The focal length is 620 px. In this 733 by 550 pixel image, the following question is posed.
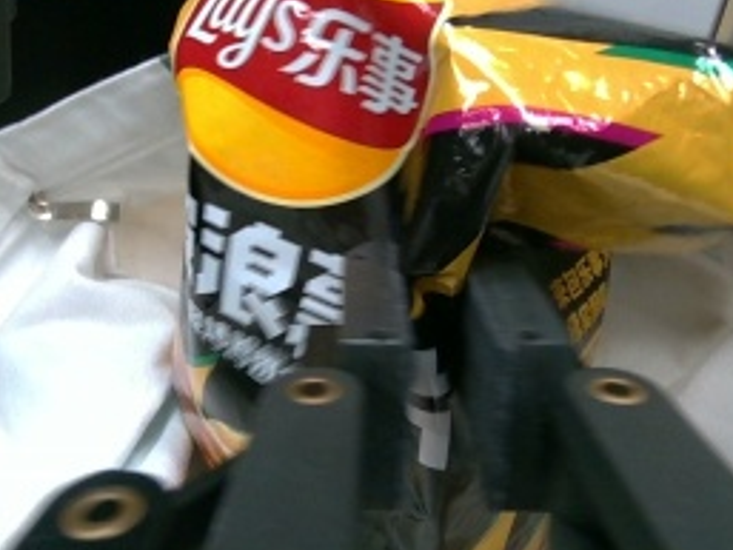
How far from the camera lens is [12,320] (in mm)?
208

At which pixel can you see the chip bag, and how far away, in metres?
[369, 169], 0.100 metres

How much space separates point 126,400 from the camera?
189 mm

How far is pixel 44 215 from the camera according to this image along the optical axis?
0.232 meters

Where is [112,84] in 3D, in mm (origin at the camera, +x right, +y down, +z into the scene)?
(-88, -67, 214)

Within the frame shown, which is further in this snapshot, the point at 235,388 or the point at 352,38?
the point at 235,388

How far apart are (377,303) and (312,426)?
0.025 metres

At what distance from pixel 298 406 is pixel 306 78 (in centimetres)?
5.6

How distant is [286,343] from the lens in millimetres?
109

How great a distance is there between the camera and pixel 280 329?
11.0 centimetres

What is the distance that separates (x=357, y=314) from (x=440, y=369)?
0.068 ft

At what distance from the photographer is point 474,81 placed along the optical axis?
0.089m

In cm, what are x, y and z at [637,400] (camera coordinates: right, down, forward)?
(3.0, 1.4, 6.9)

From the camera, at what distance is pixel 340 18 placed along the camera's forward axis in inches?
3.83

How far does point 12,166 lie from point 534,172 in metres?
0.201

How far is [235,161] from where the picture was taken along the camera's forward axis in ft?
0.349

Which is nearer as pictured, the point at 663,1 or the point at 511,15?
the point at 511,15

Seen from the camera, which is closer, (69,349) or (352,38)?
(352,38)
